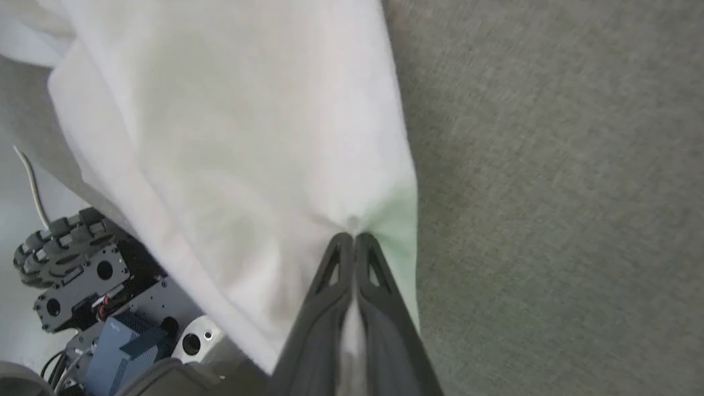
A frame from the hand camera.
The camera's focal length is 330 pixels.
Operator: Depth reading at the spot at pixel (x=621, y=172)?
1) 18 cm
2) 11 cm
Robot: 2
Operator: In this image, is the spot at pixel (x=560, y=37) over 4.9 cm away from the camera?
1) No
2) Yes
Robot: 2
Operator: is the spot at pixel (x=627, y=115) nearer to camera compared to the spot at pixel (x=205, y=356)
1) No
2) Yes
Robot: 2
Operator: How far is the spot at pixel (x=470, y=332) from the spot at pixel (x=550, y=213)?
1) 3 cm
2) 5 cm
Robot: 2
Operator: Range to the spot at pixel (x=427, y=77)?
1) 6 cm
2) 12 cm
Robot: 2
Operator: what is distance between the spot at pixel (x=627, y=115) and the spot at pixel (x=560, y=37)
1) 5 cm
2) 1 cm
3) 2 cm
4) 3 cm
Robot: 4
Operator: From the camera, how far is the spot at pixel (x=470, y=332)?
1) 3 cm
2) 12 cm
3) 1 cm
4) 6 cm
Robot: 2
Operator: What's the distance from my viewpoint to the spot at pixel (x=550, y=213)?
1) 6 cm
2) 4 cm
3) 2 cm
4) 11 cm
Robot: 4
